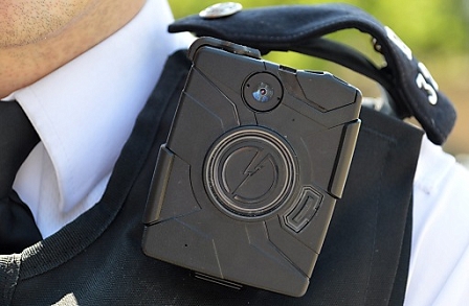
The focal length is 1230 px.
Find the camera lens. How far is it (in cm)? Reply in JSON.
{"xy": [263, 92], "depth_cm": 47.8}
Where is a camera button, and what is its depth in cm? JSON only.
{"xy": [304, 210], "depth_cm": 48.1}
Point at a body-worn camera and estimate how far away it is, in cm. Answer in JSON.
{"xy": [251, 169], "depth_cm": 48.1}
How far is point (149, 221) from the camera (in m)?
0.48
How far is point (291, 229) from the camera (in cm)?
48.1
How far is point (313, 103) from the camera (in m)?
0.48
